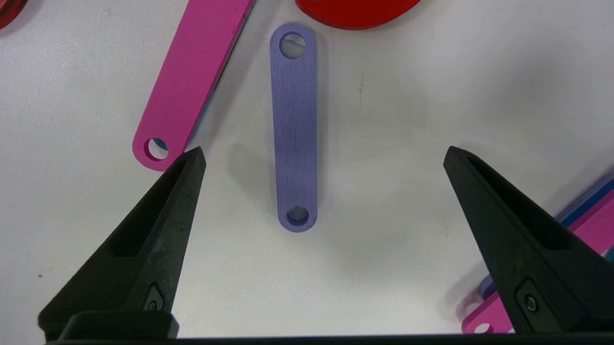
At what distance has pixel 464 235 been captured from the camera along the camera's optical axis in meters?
0.150

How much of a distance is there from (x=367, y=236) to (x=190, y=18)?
11.9 centimetres

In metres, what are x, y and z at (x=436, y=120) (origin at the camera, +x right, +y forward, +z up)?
(0.058, 0.136, 0.022)

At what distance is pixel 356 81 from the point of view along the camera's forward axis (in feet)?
0.429

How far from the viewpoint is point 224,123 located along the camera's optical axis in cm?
13.4

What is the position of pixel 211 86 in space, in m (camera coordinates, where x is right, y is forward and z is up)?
(-0.036, 0.120, 0.032)

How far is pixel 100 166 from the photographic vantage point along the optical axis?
13.7 cm

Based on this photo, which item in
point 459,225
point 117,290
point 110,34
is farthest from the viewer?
point 459,225

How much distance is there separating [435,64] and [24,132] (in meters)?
0.178

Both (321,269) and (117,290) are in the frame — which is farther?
(321,269)

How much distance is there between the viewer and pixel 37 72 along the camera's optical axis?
12.6 cm

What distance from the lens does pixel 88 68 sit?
0.127m

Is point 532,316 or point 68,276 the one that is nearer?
point 532,316

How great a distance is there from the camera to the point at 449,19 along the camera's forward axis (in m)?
0.125

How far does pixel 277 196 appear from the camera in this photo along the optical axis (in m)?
0.143

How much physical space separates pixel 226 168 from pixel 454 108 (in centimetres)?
10.4

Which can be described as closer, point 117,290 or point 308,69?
point 117,290

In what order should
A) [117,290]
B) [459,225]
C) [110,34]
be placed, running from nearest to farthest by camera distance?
[117,290]
[110,34]
[459,225]

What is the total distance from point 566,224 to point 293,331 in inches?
5.63

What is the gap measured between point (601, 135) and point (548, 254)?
10.7 cm

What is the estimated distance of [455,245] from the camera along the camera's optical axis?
0.497 ft

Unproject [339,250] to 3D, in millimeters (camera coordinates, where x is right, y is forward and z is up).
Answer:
(17, 150, -39)

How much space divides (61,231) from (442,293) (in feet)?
0.622
